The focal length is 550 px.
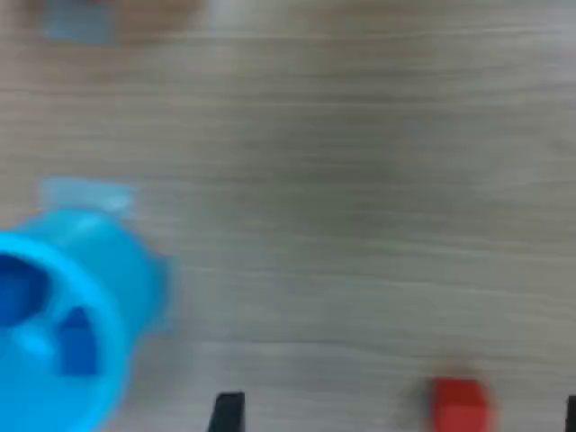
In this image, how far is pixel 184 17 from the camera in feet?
0.836

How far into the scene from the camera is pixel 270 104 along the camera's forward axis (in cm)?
26.3

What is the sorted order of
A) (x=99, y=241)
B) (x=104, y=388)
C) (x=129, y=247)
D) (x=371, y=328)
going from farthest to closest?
(x=371, y=328), (x=129, y=247), (x=99, y=241), (x=104, y=388)

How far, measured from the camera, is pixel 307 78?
259 millimetres

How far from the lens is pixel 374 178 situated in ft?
0.885

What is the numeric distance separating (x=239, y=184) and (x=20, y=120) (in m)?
0.111

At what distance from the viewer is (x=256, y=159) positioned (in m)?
0.270

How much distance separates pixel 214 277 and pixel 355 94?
11.7 cm

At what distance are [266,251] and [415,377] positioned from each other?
10.6 cm

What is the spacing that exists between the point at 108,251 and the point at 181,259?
0.046m

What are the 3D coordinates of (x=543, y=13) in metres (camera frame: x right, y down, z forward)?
(0.114, -0.091, 0.247)

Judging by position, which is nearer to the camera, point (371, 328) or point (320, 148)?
point (320, 148)

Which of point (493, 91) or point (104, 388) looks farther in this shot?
point (493, 91)

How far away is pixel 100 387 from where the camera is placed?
0.741 ft

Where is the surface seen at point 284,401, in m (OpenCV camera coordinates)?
(-0.001, 0.102, 0.306)

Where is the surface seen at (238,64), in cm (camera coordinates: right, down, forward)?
(-2.3, -7.2, 25.9)

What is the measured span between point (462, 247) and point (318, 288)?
76 millimetres

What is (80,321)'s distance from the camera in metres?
0.283

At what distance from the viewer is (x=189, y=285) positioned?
29.0cm

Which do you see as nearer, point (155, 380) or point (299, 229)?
point (299, 229)

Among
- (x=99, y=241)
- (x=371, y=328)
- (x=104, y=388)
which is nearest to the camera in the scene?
(x=104, y=388)

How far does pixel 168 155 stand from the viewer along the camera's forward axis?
0.272 m

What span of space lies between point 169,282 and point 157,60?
0.112 meters
